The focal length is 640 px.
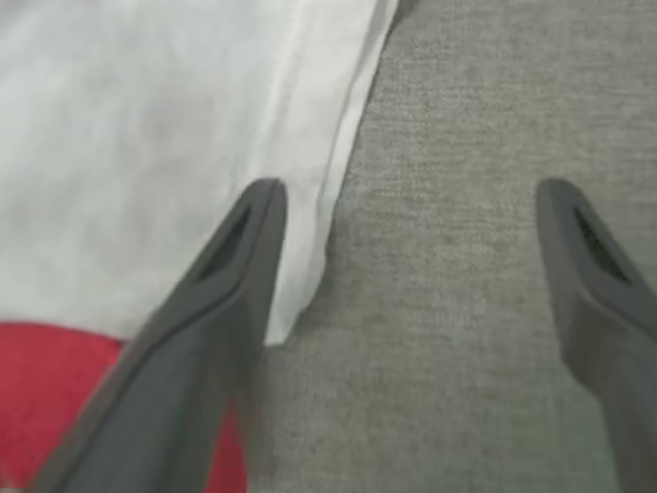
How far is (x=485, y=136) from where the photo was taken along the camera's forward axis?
13.5 cm

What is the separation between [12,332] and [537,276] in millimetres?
99

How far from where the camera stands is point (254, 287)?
0.293ft

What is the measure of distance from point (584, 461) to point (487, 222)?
0.051m

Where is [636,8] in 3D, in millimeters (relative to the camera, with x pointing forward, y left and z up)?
(128, -69, 53)

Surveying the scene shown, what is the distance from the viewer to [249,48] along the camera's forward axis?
5.36 inches

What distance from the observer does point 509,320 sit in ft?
0.432

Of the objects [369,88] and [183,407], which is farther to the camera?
[369,88]

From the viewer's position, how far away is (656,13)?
0.127 metres

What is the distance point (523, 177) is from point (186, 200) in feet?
0.231

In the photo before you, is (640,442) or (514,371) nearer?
(640,442)

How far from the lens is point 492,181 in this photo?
134mm

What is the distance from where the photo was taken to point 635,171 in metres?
0.126

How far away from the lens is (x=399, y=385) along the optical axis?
0.137m

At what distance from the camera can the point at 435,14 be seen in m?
0.139

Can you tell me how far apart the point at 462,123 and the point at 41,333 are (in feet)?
0.299

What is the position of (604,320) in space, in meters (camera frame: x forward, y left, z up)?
(0.079, -0.035, -0.010)

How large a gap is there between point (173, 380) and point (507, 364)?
3.10 inches

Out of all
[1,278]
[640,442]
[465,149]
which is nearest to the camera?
[640,442]

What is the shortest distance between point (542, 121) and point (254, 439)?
9.3cm

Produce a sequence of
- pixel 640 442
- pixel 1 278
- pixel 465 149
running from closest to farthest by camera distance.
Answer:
pixel 640 442, pixel 1 278, pixel 465 149

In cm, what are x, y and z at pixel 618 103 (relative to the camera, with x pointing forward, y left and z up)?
(12.8, -6.3, 3.1)
